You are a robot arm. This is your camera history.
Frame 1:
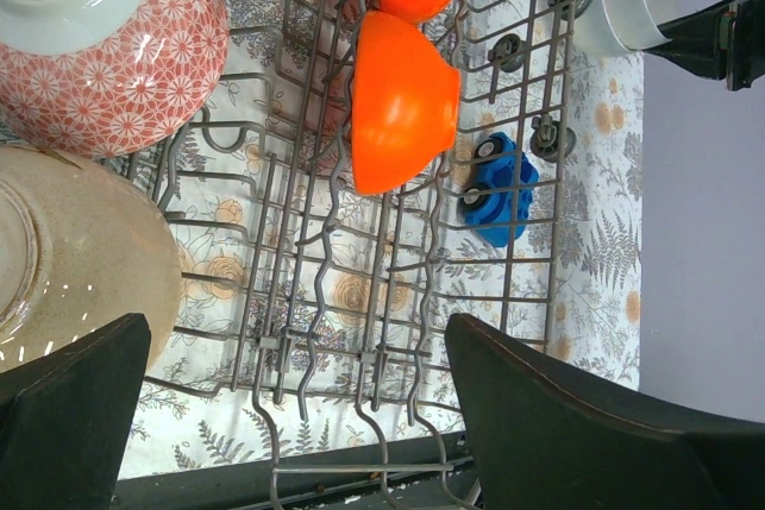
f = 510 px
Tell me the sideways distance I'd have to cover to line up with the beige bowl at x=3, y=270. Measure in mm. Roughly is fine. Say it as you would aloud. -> left by ninety-four millimetres
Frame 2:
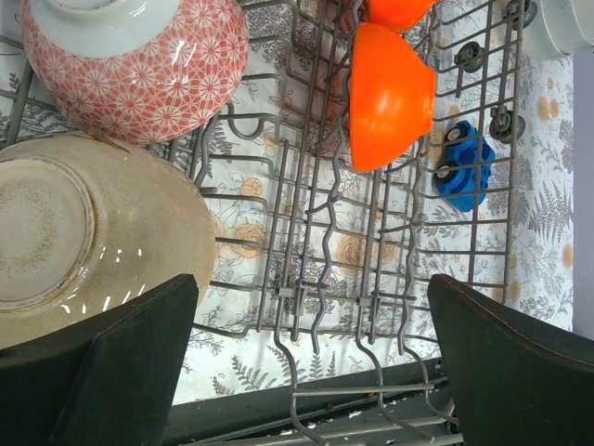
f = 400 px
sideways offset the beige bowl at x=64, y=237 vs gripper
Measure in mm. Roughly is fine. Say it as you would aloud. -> left by ninety-five millimetres
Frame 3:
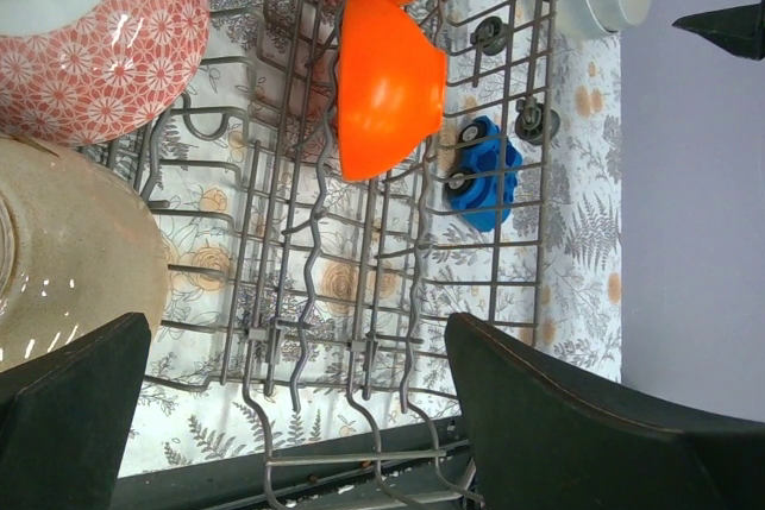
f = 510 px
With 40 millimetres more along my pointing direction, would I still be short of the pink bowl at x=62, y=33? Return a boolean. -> true
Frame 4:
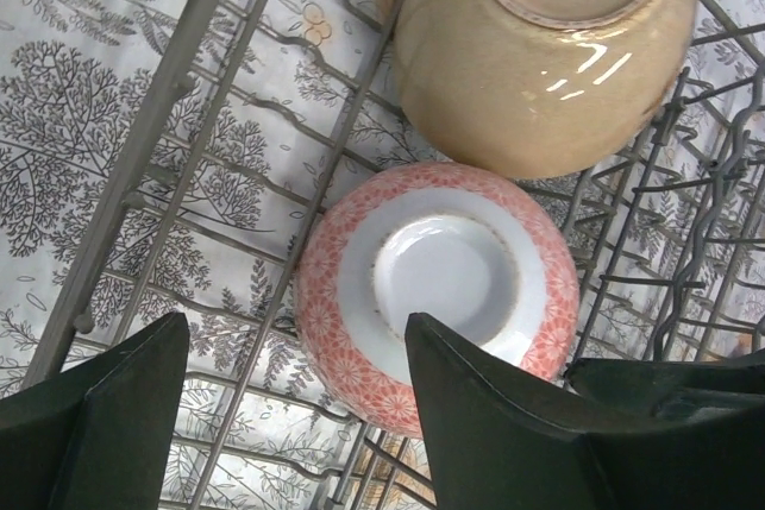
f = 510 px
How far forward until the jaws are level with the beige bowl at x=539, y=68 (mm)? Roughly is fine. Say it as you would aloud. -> seventy-three millimetres
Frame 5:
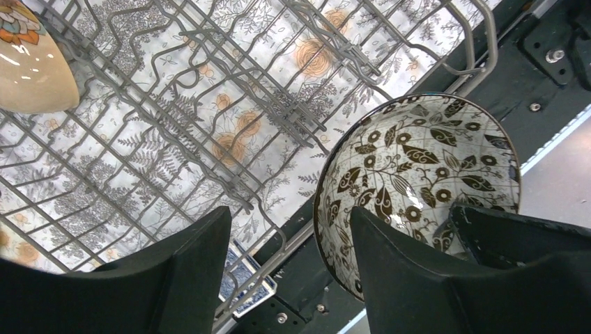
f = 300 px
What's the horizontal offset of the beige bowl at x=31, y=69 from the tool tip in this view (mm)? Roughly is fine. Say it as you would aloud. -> left by two hundred forty-two millimetres
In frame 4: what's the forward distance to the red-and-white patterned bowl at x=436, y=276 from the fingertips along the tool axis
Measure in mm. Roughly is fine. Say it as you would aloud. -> eighteen millimetres
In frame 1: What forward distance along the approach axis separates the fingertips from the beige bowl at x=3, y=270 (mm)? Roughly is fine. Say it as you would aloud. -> seventeen millimetres
